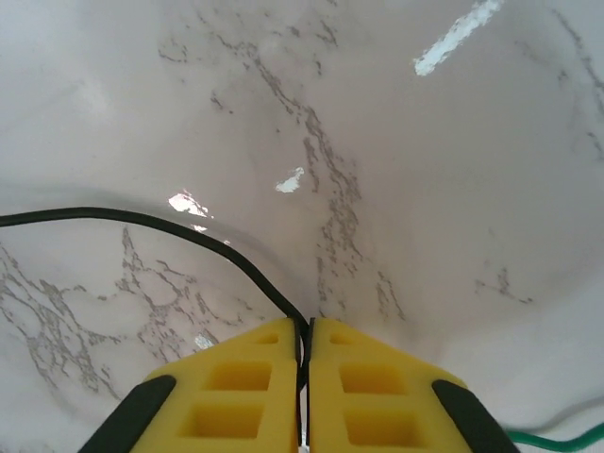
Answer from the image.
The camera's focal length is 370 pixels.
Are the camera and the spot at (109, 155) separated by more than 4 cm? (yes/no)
Yes
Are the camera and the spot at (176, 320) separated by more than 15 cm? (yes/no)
No
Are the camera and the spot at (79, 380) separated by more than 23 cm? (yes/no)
No
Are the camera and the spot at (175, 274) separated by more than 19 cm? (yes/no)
No
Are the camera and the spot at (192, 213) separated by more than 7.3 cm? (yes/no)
Yes
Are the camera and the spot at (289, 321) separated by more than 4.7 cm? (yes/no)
Yes
